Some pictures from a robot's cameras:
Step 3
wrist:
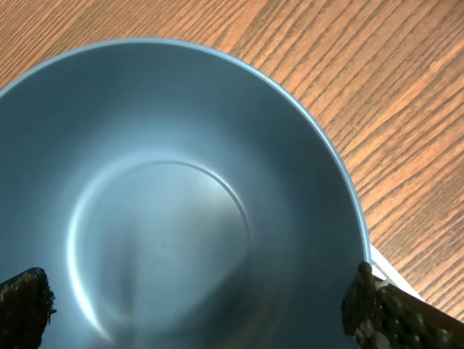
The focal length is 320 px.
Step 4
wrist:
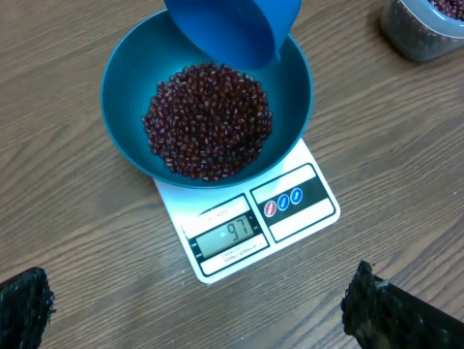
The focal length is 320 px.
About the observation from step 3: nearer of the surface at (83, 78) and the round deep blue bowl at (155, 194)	The surface at (83, 78).
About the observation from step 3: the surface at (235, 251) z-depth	17 cm.
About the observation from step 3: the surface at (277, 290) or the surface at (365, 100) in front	The surface at (277, 290).
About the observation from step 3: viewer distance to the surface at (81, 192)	17 cm.
